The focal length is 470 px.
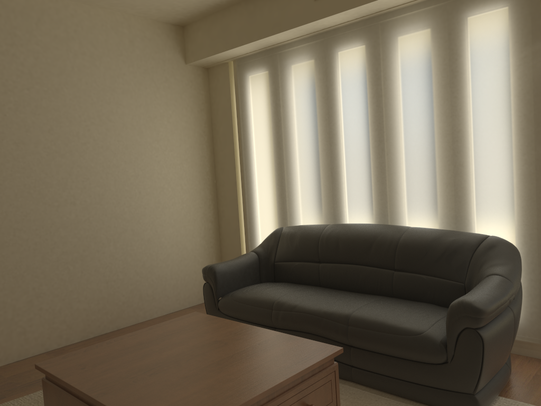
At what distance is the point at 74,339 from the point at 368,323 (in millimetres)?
2687

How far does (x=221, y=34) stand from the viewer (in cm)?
461

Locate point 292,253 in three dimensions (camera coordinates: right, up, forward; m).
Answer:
(0.19, -0.44, 4.05)

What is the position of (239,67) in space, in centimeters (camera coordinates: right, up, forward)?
(-32, 141, 488)

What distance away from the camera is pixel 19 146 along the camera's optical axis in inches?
150

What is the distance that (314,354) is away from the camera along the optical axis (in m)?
2.29

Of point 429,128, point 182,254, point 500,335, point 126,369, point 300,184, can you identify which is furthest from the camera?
point 182,254

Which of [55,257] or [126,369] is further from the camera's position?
[55,257]

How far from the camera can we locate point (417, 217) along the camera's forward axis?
3697 mm

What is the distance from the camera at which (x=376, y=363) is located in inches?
113

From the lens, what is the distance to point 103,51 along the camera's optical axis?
171 inches

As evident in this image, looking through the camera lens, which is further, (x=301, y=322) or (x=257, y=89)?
(x=257, y=89)

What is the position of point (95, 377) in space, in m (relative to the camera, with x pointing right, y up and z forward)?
(-0.81, -0.81, 2.19)

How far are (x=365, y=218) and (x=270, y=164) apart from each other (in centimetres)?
118

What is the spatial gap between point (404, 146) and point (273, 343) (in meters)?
2.01

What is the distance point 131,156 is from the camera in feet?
14.9

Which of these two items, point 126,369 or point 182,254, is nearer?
point 126,369

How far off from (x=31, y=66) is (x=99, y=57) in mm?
620

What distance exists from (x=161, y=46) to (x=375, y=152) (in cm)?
249

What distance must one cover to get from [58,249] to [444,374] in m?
3.19

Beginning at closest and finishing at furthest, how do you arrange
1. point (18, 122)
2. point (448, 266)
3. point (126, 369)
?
point (126, 369) → point (448, 266) → point (18, 122)

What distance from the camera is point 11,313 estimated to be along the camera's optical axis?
148 inches

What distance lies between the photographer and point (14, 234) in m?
3.77
